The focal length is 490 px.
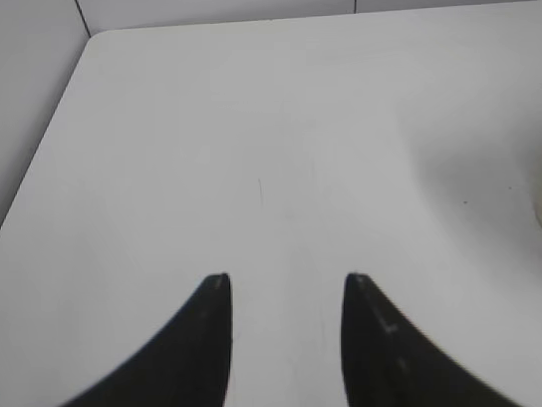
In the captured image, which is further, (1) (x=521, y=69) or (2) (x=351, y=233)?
(1) (x=521, y=69)

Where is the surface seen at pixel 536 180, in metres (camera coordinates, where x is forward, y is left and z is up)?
(0.453, -0.245, 0.022)

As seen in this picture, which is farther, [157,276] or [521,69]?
[521,69]

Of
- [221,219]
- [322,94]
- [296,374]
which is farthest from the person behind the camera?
[322,94]

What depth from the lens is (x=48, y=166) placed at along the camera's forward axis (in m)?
0.509

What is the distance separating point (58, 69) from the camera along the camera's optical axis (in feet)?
1.986

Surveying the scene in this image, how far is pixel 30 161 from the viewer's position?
546 millimetres

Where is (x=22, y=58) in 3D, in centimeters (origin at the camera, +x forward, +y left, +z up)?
(53.1, 27.0, 15.8)

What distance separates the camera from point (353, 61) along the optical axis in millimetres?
593

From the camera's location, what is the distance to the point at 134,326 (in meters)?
0.386

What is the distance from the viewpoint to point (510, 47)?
0.590 m

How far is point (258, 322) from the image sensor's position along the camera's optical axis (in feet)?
1.249

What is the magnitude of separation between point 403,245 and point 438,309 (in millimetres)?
61

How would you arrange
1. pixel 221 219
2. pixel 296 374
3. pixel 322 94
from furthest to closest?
1. pixel 322 94
2. pixel 221 219
3. pixel 296 374

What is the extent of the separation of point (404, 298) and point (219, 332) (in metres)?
0.309

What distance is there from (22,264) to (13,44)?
0.243 meters

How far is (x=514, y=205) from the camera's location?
1.430 feet

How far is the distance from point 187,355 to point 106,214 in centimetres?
40.3

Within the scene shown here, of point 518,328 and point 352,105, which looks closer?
point 518,328

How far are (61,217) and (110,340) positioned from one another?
0.142 m

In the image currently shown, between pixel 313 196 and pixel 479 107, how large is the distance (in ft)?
0.713

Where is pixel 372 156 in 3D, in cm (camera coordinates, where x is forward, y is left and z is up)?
(48.7, -10.1, 4.7)

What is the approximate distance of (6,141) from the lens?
50.3cm
